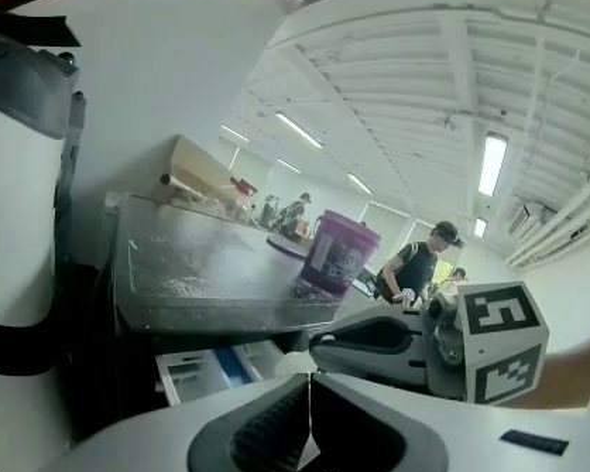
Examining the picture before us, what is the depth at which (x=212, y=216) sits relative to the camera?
687 millimetres

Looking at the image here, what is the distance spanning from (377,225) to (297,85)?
3153 millimetres

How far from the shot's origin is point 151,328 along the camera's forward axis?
0.152 meters

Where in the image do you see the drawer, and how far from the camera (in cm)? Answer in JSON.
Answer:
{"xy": [209, 372], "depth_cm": 19.5}

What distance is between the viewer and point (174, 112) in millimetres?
1227

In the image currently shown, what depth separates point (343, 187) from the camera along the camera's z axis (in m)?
4.980

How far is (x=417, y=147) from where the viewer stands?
2.929 metres

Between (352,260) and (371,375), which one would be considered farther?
(352,260)

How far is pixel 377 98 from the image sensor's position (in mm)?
2345

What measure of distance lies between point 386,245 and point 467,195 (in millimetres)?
1965

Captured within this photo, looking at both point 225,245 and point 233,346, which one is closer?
point 233,346

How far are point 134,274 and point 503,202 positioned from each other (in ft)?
12.664

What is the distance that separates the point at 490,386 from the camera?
0.309 feet

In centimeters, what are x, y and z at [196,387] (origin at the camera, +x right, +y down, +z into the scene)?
(-10.4, 15.2, 17.6)

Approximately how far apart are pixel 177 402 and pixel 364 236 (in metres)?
0.435

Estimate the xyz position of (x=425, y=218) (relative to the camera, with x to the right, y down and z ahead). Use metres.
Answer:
(2.760, -0.447, 4.136)

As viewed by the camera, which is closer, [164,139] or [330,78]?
[164,139]

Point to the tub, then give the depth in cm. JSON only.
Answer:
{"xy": [338, 253], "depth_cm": 47.0}

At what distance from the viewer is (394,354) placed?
5.89 inches
